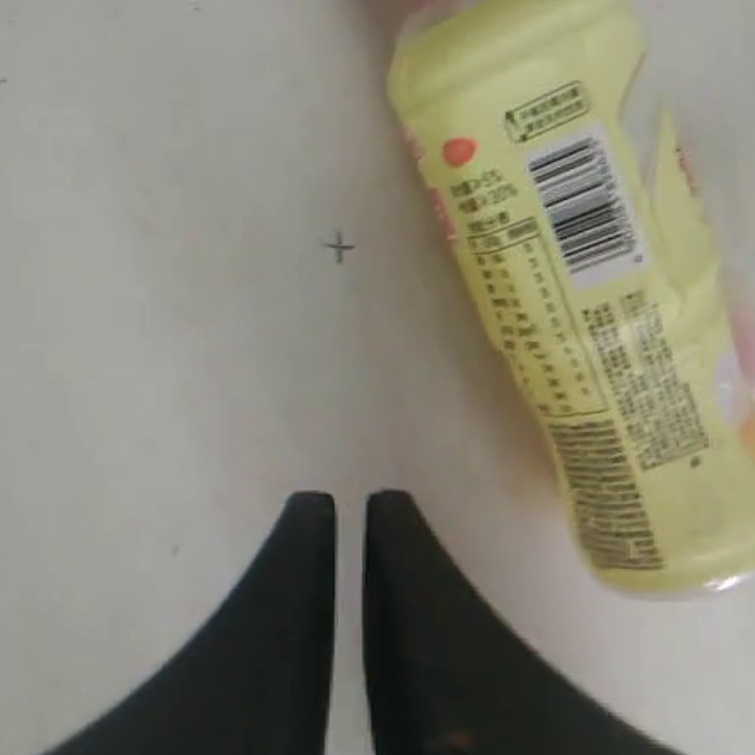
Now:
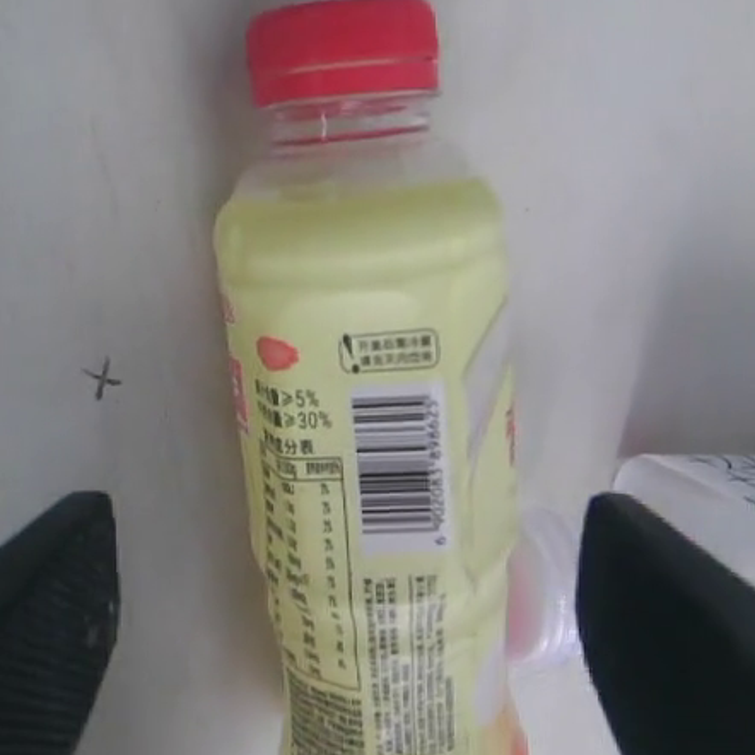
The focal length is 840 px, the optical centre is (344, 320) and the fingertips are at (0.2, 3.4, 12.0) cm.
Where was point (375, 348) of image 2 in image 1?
[534, 114]
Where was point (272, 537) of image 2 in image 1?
[500, 312]
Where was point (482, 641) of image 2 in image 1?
[708, 348]
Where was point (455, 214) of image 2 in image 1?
out of view
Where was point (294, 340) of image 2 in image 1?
[468, 133]
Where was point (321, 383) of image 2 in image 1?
[500, 160]
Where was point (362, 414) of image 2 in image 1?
[540, 173]
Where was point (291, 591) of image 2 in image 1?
[526, 345]
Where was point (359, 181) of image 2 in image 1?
out of view
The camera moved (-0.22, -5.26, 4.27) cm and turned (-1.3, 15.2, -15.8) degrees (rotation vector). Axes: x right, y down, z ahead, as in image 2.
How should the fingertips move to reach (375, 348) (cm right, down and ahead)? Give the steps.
Same point in image 1: (534, 114)
Lens distortion: small
Corrected for the turn = (534, 114) rotated by (1.3, -15.2, 15.8) degrees = (361, 129)
Disparity in y = 129 − 348 = -219 px
Pixels from centre = 129 − 320 = -191 px
Depth = (focal length × move down − pixels from centre × move ahead) ÷ disparity = (840 × (-5.26) − (-191) × 4.27) ÷ (-219) = (-4418.4 − (-815.57)) ÷ (-219) = -3602.83 ÷ (-219) = 16.5 cm
Right of the camera = (x − centre x) × depth ÷ focal length = (375 − 344) × 16.5 ÷ 840 = 0.6 cm
Down from the camera = (y − centre y) × depth ÷ focal length = (348 − 320) × 16.5 ÷ 840 = 0.6 cm
Offset = (right, down, depth) − fingertips = (0.6, 0.6, 16.5) − (0.2, 3.4, 12.0) = (0.4, -2.8, 4.5) cm
Between the fingers? no
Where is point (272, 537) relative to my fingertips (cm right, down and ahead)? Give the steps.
Same point in image 1: (500, 312)
Lens distortion: small
Corrected for the turn = (500, 312) rotated by (1.3, -15.2, 15.8) degrees = (277, 305)
Disparity in y = 305 − 537 = -232 px
Pixels from centre = 305 − 320 = -15 px
Depth = (focal length × move down − pixels from centre × move ahead) ÷ disparity = (840 × (-5.26) − (-15) × 4.27) ÷ (-232) = (-4418.4 − (-64.05)) ÷ (-232) = -4354.35 ÷ (-232) = 18.8 cm
Right of the camera = (x − centre x) × depth ÷ focal length = (272 − 344) × 18.8 ÷ 840 = -1.6 cm
Down from the camera = (y − centre y) × depth ÷ focal length = (537 − 320) × 18.8 ÷ 840 = 4.9 cm
Offset = (right, down, depth) − fingertips = (-1.6, 4.9, 18.8) − (0.2, 3.4, 12.0) = (-1.8, 1.5, 6.8) cm
Between the fingers? no
